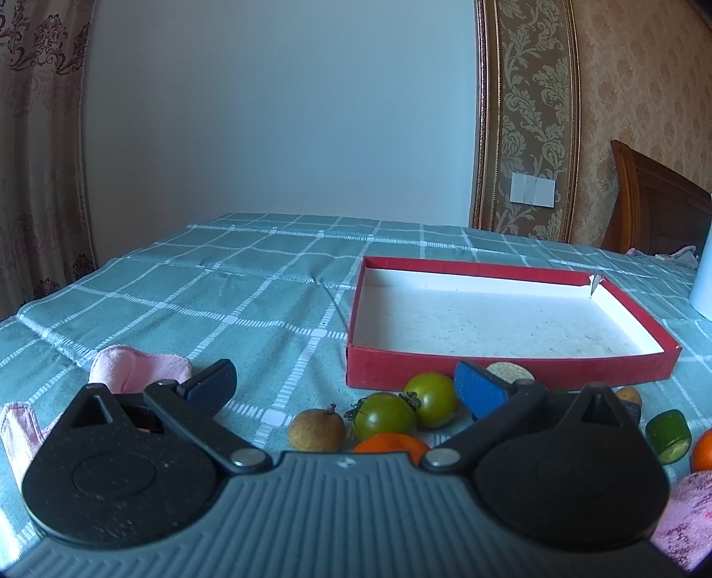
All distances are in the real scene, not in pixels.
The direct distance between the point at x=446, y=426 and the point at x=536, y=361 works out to 7.5 centimeters.
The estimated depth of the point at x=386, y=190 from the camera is 91.6 centimeters.
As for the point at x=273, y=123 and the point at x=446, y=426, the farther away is the point at x=273, y=123.
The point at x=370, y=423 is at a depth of 16.1 centimeters.
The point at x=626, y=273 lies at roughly 48.1 centimeters from the camera.
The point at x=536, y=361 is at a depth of 19.1 centimeters.
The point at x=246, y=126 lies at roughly 84.5 centimeters from the camera.
